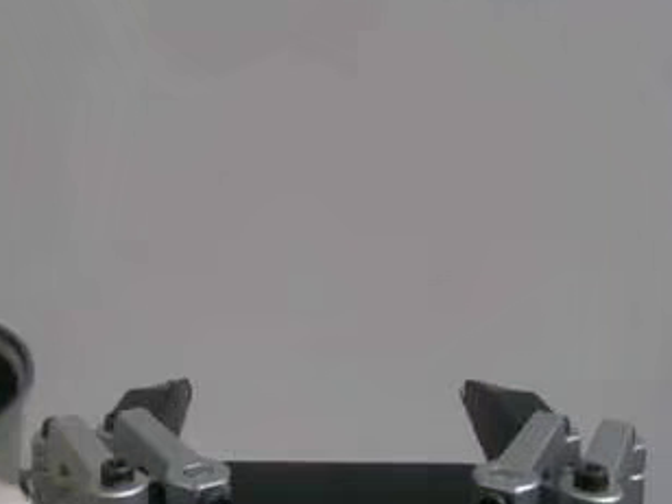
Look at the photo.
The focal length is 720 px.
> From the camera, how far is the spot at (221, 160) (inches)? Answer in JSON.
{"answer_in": 21.0}
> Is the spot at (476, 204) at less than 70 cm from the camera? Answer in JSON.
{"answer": true}
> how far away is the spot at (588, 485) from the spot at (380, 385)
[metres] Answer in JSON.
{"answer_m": 0.363}
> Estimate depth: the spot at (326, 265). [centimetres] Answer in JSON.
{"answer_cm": 51.8}
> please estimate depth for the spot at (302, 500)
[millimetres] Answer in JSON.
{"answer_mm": 154}
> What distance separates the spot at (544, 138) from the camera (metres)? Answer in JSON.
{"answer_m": 0.464}
